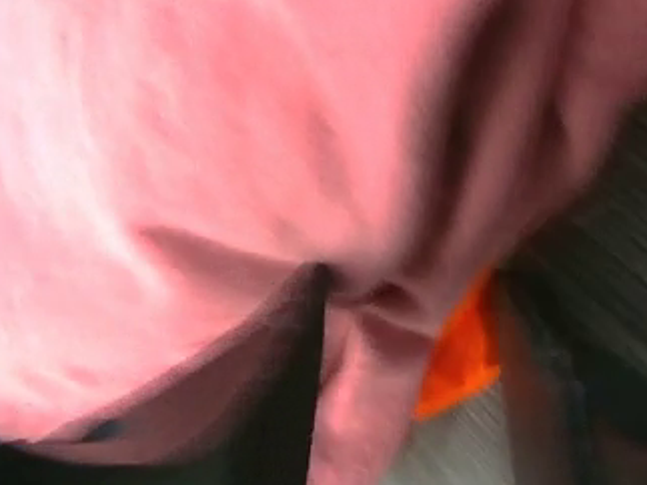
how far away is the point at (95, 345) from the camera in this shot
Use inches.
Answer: 7.8
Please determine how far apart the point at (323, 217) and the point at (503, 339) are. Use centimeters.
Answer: 3.7
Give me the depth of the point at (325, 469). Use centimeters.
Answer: 17.3
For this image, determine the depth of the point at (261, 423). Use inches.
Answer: 3.4
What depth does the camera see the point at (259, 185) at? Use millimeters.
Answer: 142
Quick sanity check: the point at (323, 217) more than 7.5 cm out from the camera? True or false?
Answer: true
